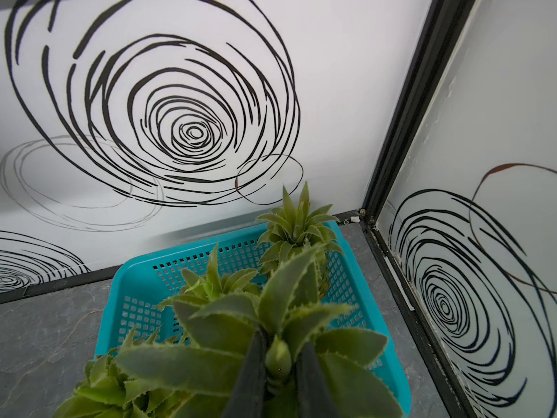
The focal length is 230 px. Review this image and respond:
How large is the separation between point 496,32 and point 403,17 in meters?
0.090

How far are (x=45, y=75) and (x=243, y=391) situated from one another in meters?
0.338

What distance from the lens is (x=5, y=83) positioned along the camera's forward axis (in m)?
0.237

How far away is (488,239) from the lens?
27.8 centimetres

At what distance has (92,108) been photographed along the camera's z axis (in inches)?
10.71

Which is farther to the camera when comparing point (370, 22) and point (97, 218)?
point (97, 218)

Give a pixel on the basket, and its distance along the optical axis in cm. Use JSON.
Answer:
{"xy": [139, 311], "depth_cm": 36.1}

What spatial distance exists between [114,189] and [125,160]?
62 millimetres

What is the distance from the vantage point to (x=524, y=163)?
225 mm

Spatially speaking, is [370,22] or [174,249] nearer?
[370,22]

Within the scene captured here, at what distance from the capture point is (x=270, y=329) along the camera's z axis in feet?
0.283

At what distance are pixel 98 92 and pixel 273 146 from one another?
0.221 m

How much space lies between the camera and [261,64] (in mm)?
274

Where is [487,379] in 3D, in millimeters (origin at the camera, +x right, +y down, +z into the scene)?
(286, 217, 318)

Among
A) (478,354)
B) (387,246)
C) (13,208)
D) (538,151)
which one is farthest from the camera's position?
(387,246)

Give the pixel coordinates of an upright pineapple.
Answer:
(176,361)

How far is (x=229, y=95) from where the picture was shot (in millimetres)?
293

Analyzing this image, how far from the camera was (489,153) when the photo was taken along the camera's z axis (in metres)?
0.257

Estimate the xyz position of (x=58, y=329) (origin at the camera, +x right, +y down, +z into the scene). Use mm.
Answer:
(-394, 200, 418)
